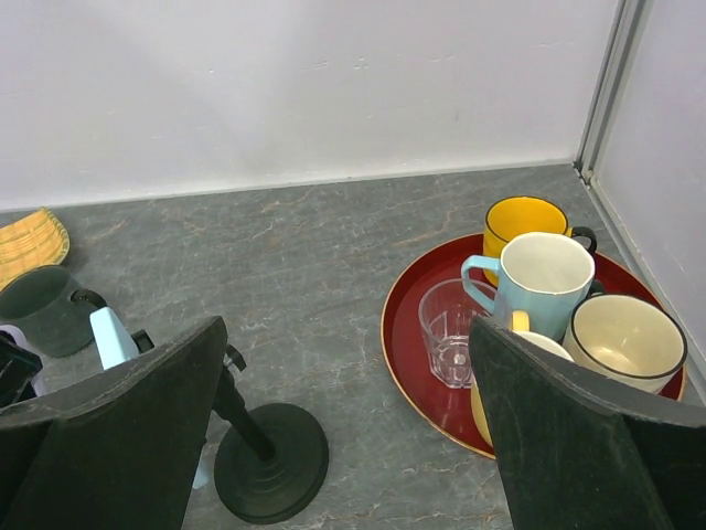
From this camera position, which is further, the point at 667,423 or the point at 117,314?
the point at 117,314

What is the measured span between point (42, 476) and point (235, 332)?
493 mm

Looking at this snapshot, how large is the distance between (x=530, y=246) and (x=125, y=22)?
62.5 centimetres

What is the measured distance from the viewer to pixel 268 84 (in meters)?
0.663

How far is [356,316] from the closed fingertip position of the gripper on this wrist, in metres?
0.387

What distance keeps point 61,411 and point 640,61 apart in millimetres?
718

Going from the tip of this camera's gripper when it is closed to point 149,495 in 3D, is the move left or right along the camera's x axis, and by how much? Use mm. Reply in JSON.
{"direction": "left", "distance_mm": 42}

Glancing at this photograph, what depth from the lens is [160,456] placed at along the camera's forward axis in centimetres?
9.8

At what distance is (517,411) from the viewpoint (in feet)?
0.347

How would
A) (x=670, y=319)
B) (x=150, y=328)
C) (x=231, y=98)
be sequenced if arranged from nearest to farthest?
(x=670, y=319) < (x=150, y=328) < (x=231, y=98)

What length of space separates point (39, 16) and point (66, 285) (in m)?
0.398

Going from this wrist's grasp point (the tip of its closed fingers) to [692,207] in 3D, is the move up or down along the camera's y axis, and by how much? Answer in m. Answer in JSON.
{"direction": "up", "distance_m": 0.087}

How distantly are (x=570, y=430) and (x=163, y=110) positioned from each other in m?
0.766

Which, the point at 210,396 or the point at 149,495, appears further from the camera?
the point at 210,396

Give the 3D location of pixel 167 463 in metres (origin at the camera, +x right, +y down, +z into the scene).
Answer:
(-0.044, 0.047, 0.102)

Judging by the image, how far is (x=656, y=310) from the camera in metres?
0.379

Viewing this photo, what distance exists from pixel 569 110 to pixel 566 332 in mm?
439

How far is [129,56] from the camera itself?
64.1cm

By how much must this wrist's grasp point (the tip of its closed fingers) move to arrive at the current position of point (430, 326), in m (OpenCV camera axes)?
(0.085, 0.042, 0.298)

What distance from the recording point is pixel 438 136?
712 mm

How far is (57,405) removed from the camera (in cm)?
7.6

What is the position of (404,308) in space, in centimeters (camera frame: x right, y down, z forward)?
(6.5, 5.2, 52.6)

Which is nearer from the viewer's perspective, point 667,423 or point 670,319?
point 667,423

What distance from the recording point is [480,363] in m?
0.136

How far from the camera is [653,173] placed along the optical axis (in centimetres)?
54.4

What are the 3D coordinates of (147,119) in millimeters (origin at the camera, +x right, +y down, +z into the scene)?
(-339, -243, 711)

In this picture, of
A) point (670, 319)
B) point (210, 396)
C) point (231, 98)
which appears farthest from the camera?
point (231, 98)
